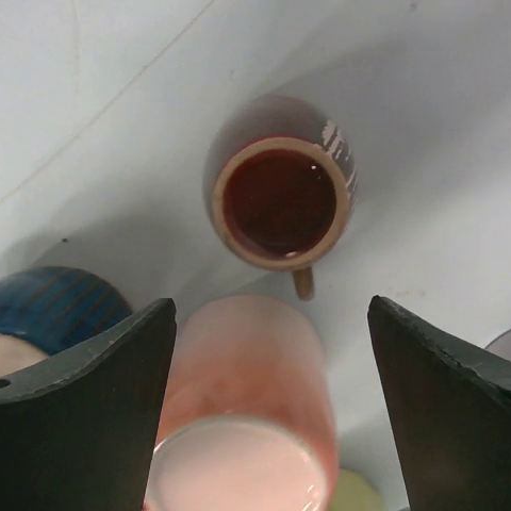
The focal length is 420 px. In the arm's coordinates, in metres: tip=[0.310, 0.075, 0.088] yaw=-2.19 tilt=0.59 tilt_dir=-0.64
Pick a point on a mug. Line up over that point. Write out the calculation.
Mug: pixel (280, 180)
Going straight down, the gripper lands at: (270, 249)
Gap right in the image ≈ 0.003 m
Gap up in the image ≈ 0.045 m
Image right, in the arm's axes = (cos(yaw), sin(yaw)) = (cos(-2.19), sin(-2.19)) = (-0.580, -0.814)
Image up, in the arm's axes = (-sin(yaw), cos(yaw)) = (0.814, -0.580)
Move = gap right × image right + gap up × image up = 0.003 × (-0.580, -0.814) + 0.045 × (0.814, -0.580) = (0.035, -0.029) m
Goal = tip + move = (0.310, 0.075) + (0.035, -0.029) = (0.345, 0.046) m
Distance to move = √(0.035² + (-0.029)²) = 0.045 m
Lined up already (within 0.02 m)? 0.045 ≥ 0.02, so no
